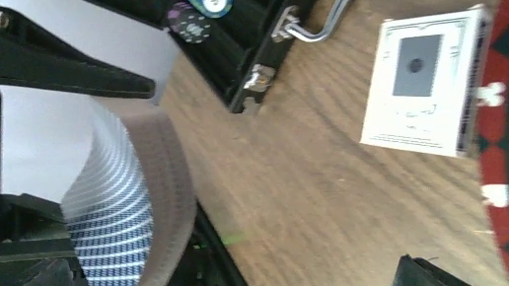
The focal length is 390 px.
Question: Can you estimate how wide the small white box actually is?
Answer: 67 mm

